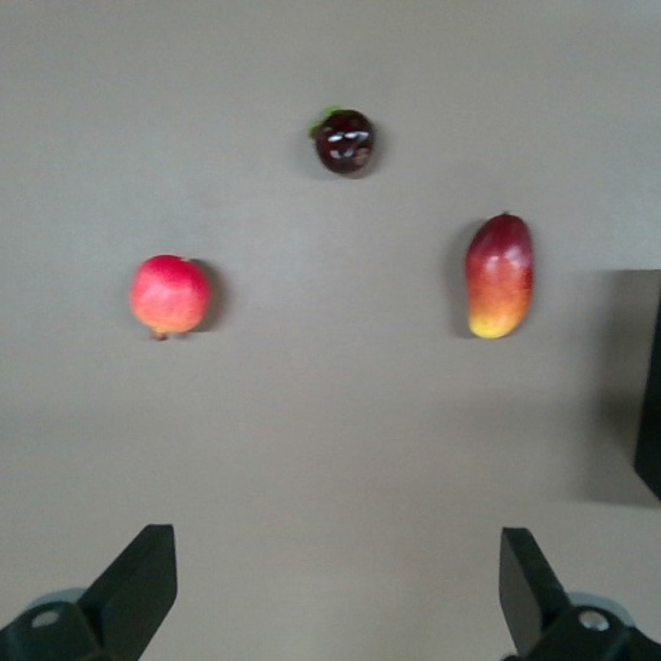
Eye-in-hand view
### If the small dark purple fruit at pixel 342,143 and the oblong red-yellow fruit at pixel 499,275 were packed into a tray keeping their left-to-right order from the photo, which end would the oblong red-yellow fruit at pixel 499,275 go in, left or right?
right

### Sweeping across the image from its right edge, which of the small dark purple fruit at pixel 342,143 or the oblong red-yellow fruit at pixel 499,275 would the gripper draw level with first?
the oblong red-yellow fruit

### A curtain is raised over the photo from its bottom edge. Which of the oblong red-yellow fruit at pixel 499,275 or the small dark purple fruit at pixel 342,143 gets covered first?
the oblong red-yellow fruit

### If you stood beside the camera facing the same way as the lens, which side is the larger red round fruit at pixel 170,295 on, right or left?
left

